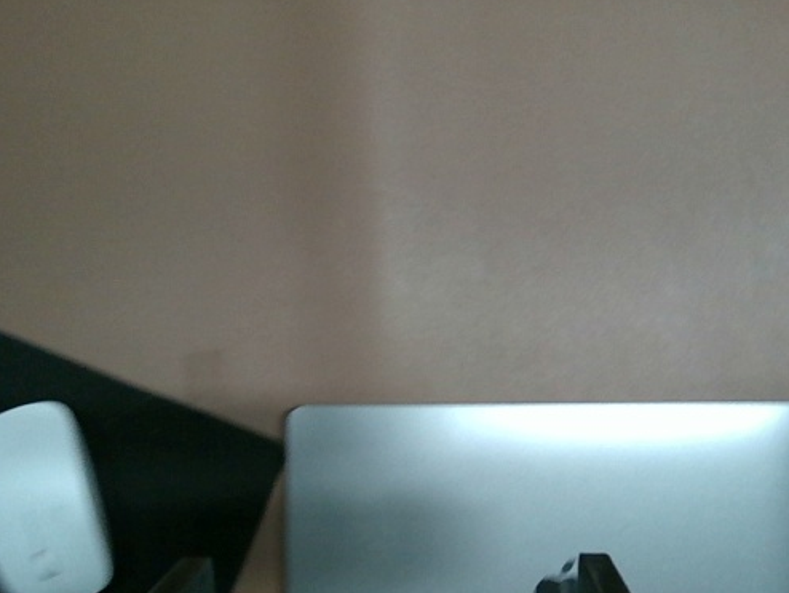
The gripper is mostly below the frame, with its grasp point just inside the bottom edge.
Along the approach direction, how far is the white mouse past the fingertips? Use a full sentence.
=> The axial distance from the jaws to the white mouse is 159 mm.
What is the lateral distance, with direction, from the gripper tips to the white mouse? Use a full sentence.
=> Compared with the fingertips, the white mouse sits off to the side by 204 mm to the left.
